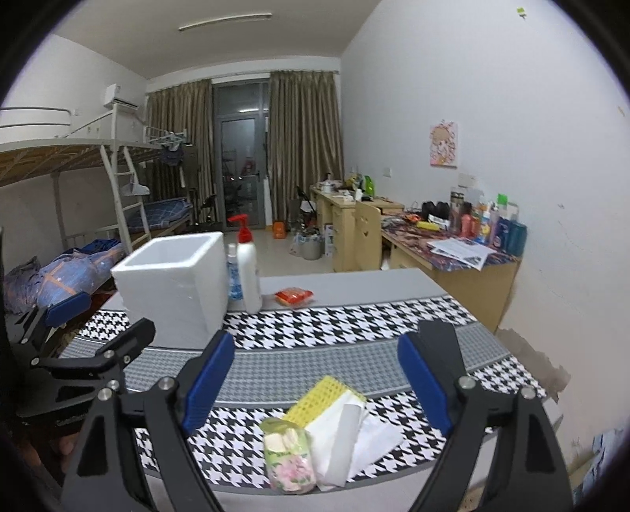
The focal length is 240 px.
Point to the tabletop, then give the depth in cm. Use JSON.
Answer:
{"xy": [354, 284], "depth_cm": 60.6}

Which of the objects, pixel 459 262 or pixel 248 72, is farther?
pixel 248 72

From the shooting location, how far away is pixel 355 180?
2831 mm

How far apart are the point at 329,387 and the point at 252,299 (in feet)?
0.816

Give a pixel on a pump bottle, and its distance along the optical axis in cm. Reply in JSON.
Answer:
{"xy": [247, 268], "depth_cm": 44.5}

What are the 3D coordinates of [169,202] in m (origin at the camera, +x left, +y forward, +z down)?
(2.286, 3.187, -1.038)

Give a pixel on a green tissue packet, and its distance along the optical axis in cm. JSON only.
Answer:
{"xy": [289, 452], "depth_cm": 19.0}

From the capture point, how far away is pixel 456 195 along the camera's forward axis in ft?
3.412

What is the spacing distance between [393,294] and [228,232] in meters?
3.846

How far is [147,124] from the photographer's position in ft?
9.276

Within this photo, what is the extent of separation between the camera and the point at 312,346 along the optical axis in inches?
15.62

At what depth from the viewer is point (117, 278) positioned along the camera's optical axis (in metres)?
0.303

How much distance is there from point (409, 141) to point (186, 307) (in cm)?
200.6

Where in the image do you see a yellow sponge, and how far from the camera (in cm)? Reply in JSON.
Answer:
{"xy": [319, 398], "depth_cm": 28.0}

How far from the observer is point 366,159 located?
105.50 inches

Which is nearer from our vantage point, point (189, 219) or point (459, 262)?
point (459, 262)

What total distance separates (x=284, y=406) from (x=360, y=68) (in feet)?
11.443

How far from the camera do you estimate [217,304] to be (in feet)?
1.355

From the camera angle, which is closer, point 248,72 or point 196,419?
point 196,419

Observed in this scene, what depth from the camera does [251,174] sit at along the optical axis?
3.705 meters

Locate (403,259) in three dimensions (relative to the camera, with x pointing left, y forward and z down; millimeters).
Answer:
(-373, 979, -37)
